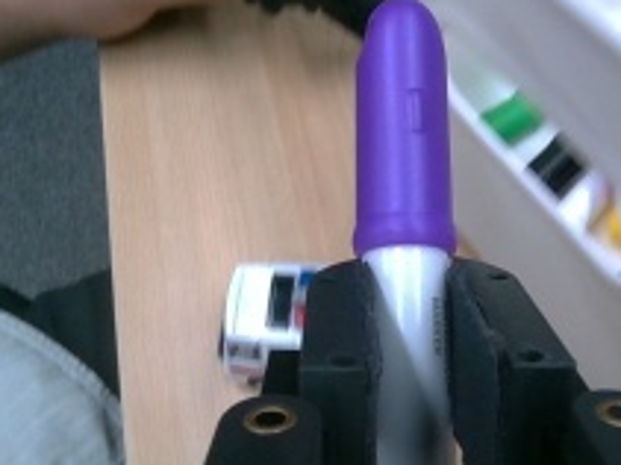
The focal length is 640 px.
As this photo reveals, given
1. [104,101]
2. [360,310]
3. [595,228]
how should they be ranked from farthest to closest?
[104,101] > [595,228] > [360,310]

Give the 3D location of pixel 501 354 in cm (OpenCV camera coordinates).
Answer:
(2.3, 1.5, 7.5)

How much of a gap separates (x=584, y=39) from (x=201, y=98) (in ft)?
0.746

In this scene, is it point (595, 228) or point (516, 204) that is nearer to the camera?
point (516, 204)

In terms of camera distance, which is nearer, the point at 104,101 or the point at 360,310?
the point at 360,310

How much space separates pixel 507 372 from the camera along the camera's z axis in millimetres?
72

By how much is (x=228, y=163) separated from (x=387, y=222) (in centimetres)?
20.1

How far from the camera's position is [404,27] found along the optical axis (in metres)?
0.115

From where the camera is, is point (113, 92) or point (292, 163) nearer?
point (292, 163)

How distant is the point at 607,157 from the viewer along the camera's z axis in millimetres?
131

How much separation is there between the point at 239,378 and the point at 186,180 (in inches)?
4.07

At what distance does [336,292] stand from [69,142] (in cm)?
120.9

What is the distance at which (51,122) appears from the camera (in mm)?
1236

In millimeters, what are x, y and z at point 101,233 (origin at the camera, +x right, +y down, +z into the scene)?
(-345, 4, 1089)

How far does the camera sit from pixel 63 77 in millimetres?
1292

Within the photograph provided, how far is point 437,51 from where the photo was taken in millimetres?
117

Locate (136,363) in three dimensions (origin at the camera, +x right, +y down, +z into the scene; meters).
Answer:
(-0.067, 0.051, 0.252)

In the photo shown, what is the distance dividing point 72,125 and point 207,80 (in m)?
0.990

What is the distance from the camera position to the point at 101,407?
0.300 metres

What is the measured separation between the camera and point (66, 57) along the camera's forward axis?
132.0 centimetres

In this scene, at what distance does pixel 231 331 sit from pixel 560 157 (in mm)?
145

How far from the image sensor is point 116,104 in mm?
325

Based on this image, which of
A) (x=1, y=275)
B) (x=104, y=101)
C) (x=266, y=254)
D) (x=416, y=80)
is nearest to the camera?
(x=416, y=80)
